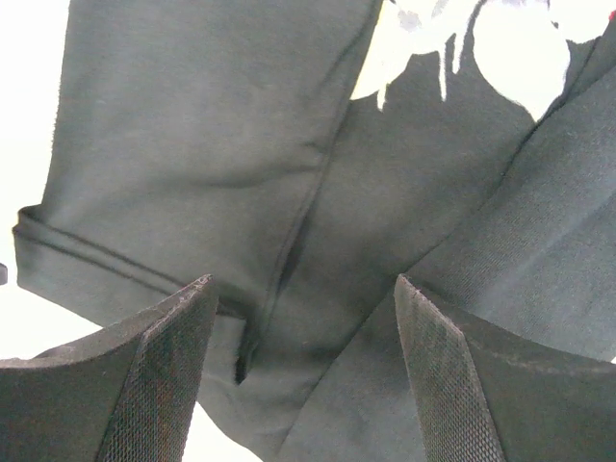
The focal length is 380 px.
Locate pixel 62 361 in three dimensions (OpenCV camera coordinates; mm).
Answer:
(-44, 22, 66)

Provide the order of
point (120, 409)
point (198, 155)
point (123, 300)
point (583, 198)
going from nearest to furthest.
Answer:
point (120, 409) → point (583, 198) → point (198, 155) → point (123, 300)

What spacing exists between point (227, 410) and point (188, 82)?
0.575ft

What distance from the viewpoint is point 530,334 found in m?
0.139

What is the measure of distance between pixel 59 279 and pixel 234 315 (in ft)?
0.345

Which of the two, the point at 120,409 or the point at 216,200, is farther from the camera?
the point at 216,200

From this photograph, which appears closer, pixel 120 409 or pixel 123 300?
pixel 120 409

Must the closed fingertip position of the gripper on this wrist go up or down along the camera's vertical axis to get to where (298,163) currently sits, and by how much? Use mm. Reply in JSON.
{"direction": "up", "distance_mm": 50}

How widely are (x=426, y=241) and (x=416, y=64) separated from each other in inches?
2.61

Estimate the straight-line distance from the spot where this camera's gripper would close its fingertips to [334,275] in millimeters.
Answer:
23

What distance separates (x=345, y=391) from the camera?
0.590 feet

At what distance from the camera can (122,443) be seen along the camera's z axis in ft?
0.253

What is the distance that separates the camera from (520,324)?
0.139 m

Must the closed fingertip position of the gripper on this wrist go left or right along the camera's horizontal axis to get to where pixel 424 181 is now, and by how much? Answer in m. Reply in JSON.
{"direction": "right", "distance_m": 0.047}

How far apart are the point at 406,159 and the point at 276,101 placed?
0.194 feet

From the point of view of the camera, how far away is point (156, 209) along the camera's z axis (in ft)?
0.631

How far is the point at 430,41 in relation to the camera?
13.2 cm

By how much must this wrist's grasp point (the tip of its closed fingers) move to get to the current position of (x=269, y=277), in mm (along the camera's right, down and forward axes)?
(-17, 1, 32)

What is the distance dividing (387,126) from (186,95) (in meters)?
0.091

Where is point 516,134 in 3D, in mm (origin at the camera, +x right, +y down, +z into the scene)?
(75, -36, 134)

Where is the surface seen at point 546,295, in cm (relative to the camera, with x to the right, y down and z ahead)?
(8.6, 2.1, 13.6)

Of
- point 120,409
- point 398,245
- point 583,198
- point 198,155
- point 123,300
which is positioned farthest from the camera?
point 123,300

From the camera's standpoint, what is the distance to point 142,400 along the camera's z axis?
0.086m

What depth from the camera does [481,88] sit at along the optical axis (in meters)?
0.133

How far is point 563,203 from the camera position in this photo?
0.408 feet

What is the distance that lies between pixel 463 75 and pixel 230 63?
0.305 feet
